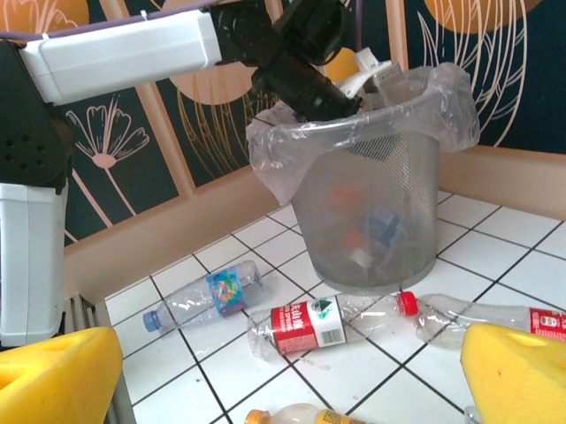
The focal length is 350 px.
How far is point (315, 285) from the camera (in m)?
0.59
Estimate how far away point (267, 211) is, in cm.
90.1
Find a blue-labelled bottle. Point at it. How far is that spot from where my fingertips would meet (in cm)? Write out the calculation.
Where the fingertips would meet: at (290, 344), depth ≈ 9.3 cm
Blue-labelled bottle: at (215, 296), depth ≈ 54.5 cm
Forward = object depth - fingertip depth = 54.5 - 9.3 = 45.2 cm
Right of the fingertips ≈ -10.7 cm
Down from the fingertips ≈ 9.2 cm
Distance = √(forward² + right² + down²) = √(45.2² + (-10.7)² + 9.2²) = 47.4 cm
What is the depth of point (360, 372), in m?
0.43
